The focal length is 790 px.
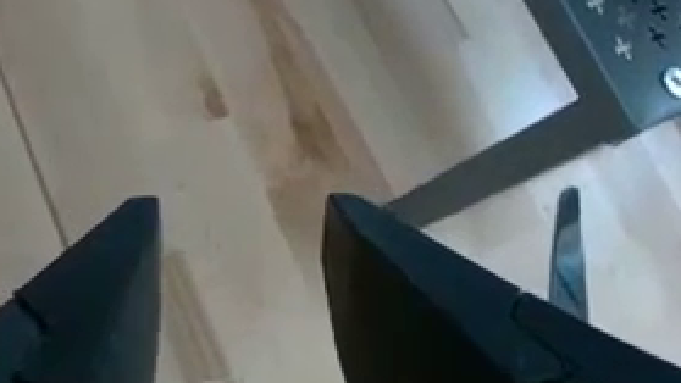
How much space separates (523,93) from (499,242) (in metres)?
0.084

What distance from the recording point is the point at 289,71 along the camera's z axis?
0.357 meters

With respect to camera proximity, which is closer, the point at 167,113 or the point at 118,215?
the point at 118,215

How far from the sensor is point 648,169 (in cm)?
44.8

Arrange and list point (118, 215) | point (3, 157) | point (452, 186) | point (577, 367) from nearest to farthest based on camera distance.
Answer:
point (577, 367)
point (118, 215)
point (3, 157)
point (452, 186)

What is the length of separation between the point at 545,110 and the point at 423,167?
0.086m

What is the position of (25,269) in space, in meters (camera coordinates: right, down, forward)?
(-0.113, 0.029, 0.275)

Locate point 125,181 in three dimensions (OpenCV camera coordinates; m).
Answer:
(-0.084, -0.003, 0.303)

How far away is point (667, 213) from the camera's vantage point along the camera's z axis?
44.4 cm

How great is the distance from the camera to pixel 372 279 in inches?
3.53

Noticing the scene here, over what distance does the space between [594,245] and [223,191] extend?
18.8 cm

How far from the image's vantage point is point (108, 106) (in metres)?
0.309

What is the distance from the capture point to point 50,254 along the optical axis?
0.281 metres

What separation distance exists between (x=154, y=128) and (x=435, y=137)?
13.7cm

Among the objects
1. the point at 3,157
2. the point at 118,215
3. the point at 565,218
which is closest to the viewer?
the point at 118,215

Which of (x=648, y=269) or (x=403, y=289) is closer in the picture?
(x=403, y=289)

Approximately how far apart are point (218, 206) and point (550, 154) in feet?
0.413

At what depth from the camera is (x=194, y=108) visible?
1.075 feet

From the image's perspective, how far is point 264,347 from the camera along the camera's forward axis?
1.026 feet

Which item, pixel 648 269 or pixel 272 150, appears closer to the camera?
pixel 272 150

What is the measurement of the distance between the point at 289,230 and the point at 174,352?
0.230ft

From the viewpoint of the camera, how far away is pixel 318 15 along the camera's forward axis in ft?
1.231

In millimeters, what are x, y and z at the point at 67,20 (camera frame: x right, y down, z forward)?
(-112, -70, 310)
